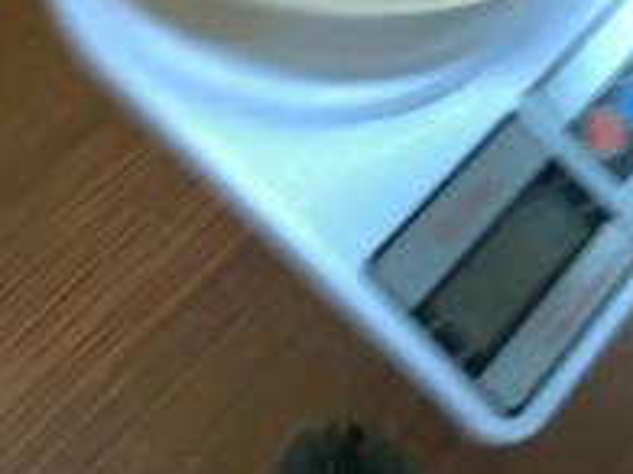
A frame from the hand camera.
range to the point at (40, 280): 11.2 inches
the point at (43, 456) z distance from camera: 10.7 inches
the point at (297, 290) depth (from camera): 11.6 inches
